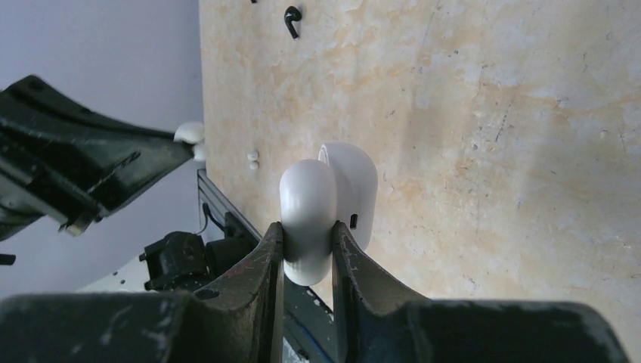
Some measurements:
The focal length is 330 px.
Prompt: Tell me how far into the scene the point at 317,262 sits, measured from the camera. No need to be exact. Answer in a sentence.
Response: The z-distance from the camera to the point at 317,262 is 6 in.

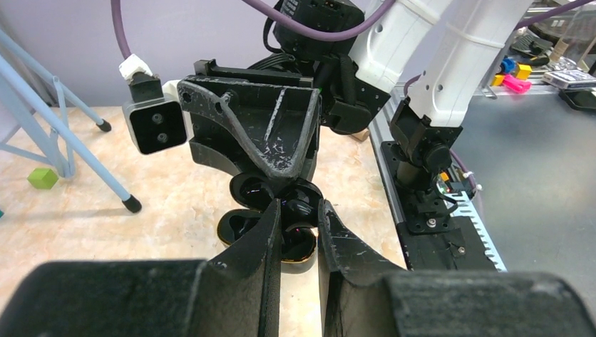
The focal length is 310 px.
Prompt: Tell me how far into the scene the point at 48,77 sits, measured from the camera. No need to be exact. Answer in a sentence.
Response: The z-distance from the camera to the point at 48,77 is 19 in.

